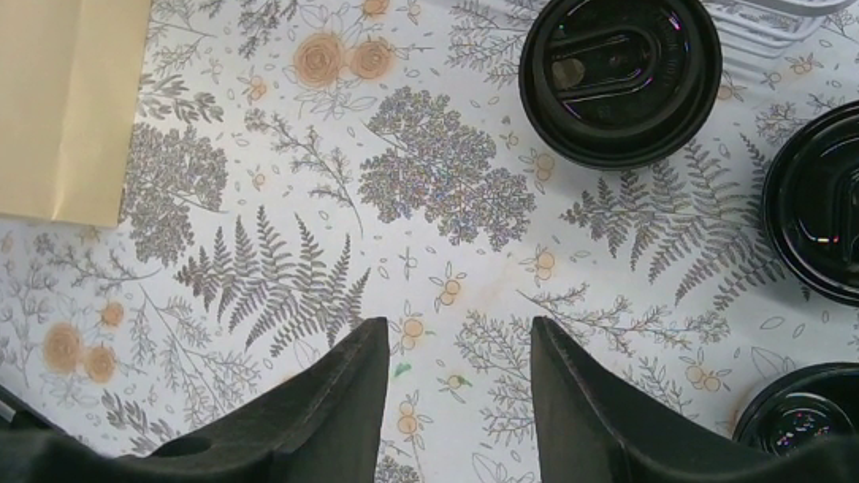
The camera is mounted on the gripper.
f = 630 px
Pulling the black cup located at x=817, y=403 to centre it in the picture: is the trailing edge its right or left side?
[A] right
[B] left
A
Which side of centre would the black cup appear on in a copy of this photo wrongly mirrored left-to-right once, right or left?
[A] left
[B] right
A
